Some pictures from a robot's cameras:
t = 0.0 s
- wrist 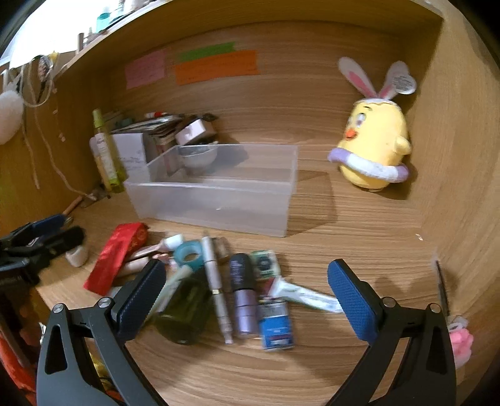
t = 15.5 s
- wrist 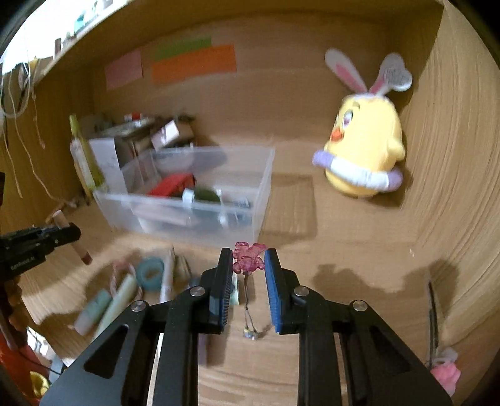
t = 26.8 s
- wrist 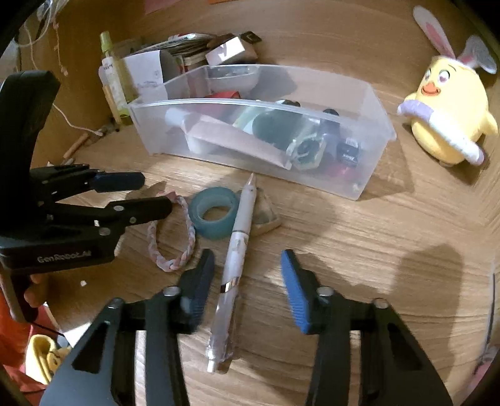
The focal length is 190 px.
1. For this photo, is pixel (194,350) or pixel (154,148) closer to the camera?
pixel (194,350)
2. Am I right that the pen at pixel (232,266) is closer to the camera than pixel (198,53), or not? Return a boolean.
true
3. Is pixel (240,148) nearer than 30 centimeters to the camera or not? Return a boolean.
true
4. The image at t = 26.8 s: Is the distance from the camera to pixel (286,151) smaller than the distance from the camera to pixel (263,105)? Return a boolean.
false
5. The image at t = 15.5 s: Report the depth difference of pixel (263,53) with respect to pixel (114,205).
5.4 centimeters
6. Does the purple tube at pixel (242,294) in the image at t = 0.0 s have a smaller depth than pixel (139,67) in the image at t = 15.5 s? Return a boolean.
true
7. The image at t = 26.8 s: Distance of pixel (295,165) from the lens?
15.7 centimeters
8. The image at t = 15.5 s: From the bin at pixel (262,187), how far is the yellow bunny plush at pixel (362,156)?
15.6 centimeters
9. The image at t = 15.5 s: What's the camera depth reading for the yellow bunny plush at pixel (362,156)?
23.1 centimeters
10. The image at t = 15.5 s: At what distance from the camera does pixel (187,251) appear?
24.0 centimeters
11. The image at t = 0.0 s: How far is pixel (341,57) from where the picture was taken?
28.3 centimeters
